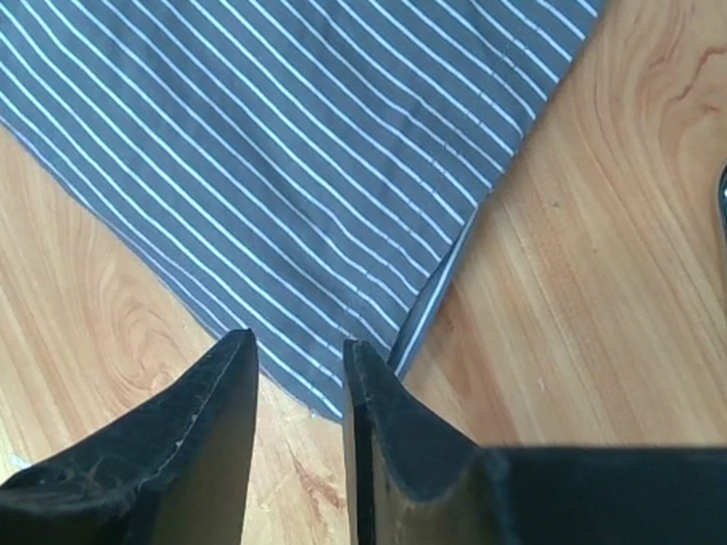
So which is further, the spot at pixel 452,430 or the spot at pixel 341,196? The spot at pixel 341,196 is further.
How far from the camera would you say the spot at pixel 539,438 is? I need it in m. About 0.228 m from the camera.
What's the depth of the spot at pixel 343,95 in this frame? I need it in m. Roughly 0.214 m.
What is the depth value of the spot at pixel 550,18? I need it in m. 0.206 m, roughly.
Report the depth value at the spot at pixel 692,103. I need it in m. It's roughly 0.207 m from the lens.
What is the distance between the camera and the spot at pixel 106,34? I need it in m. The camera is 0.217 m from the spot at pixel 106,34.
